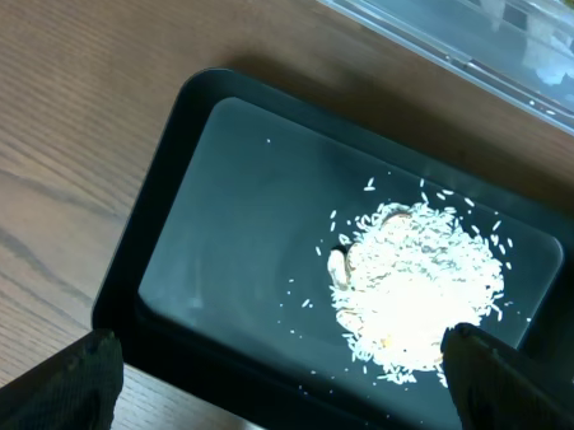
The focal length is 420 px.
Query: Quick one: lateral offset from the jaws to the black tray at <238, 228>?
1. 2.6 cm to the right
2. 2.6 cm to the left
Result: 2
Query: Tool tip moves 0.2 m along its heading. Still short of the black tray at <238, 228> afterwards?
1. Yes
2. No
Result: 2
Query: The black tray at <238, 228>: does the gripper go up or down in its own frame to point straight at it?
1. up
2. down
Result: 2
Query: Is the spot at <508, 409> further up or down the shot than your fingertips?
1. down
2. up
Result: 1
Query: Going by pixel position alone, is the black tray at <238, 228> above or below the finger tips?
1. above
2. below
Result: 1
